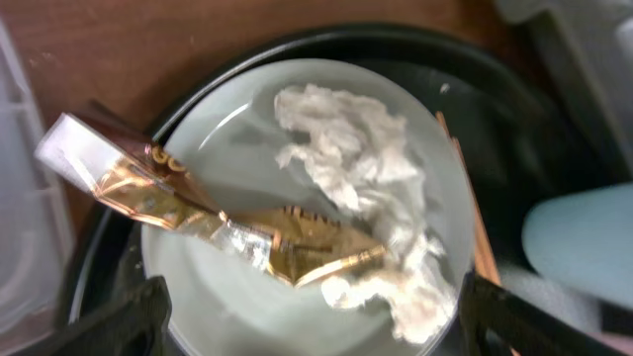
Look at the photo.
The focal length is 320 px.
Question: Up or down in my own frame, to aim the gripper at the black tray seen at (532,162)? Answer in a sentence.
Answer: It's down.

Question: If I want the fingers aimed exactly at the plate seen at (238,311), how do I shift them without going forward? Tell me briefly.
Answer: 0.042 m left and 0.070 m down.

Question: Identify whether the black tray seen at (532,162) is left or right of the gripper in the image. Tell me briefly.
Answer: Hmm, right.

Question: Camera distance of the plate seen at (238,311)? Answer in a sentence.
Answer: That's 0.175 m.

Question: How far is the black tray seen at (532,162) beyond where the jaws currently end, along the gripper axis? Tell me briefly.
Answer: Around 0.152 m forward.

